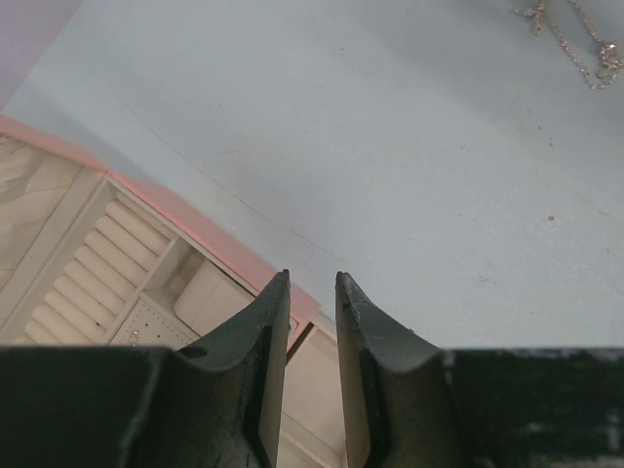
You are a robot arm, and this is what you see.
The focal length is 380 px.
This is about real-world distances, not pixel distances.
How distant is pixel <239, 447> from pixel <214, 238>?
Roughly 22.0cm
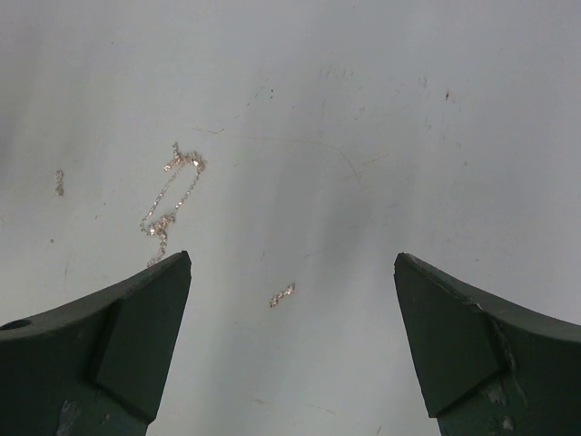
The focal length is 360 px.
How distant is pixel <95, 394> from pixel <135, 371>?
Roughly 2.0cm
